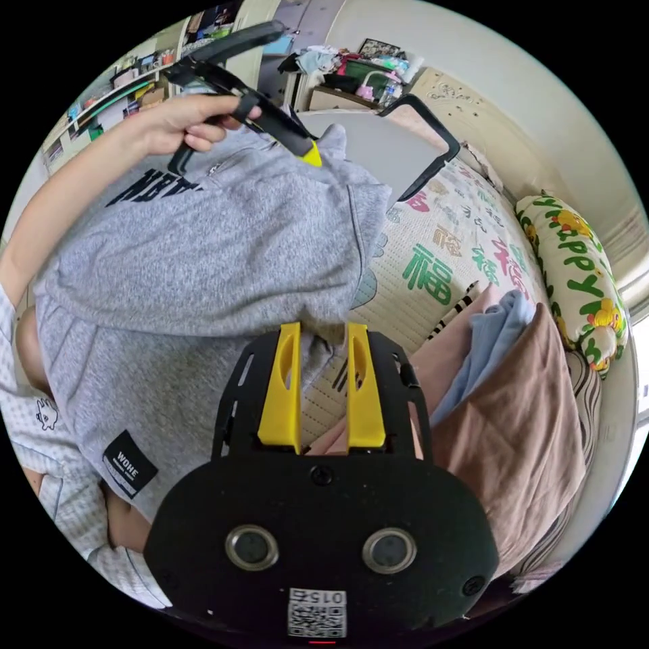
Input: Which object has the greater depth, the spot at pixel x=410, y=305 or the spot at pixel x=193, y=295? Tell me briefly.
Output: The spot at pixel x=410, y=305 is further away.
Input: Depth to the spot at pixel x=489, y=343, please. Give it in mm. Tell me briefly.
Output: It's roughly 141 mm from the lens.
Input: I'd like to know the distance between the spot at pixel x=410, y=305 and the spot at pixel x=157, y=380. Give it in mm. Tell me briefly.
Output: Estimated: 306 mm.
